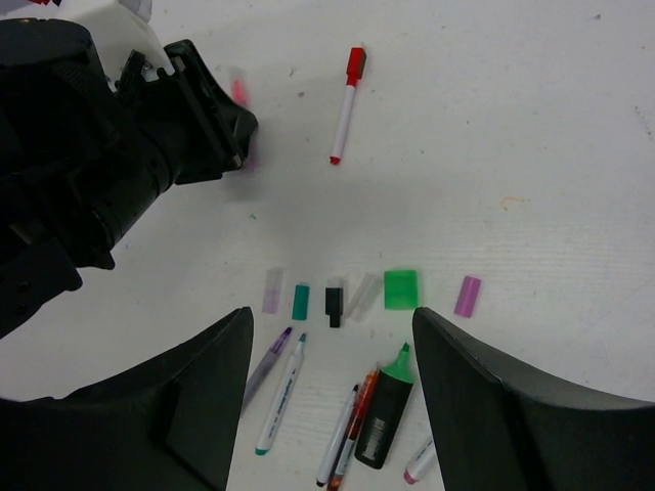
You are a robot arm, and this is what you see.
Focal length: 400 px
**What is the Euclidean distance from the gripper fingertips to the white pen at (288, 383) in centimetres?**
My estimate: 22.6 centimetres.

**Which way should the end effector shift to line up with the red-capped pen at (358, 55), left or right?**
Should be right.

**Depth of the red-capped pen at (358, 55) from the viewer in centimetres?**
Its depth is about 35.3 centimetres.

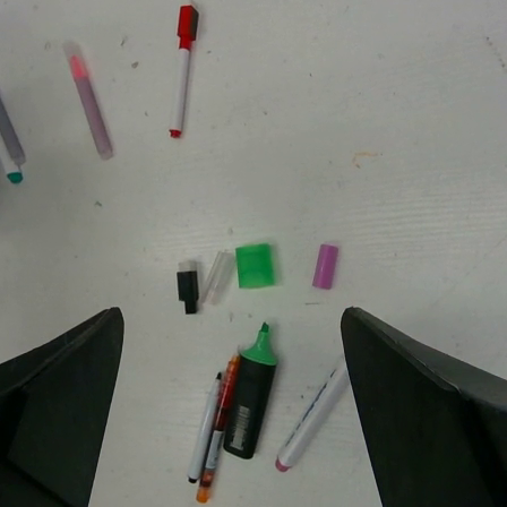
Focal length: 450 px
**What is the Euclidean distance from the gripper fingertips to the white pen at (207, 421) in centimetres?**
My estimate: 22.5 centimetres.

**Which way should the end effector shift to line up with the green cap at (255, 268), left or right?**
Should be right.

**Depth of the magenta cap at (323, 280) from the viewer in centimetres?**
Its depth is about 30.8 centimetres.

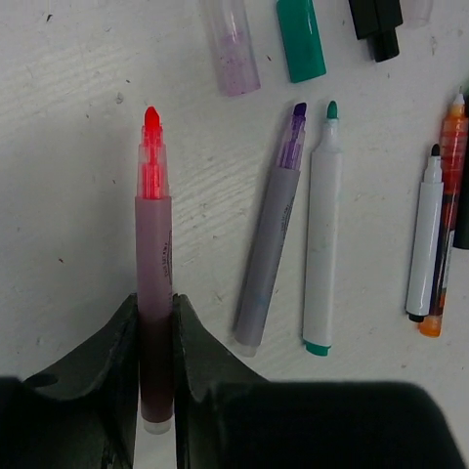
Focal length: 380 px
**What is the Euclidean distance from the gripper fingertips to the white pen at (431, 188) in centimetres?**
My estimate: 13.5 centimetres.

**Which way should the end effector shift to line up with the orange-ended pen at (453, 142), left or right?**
Should be right.

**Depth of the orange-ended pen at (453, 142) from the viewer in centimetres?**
Its depth is about 17.2 centimetres.

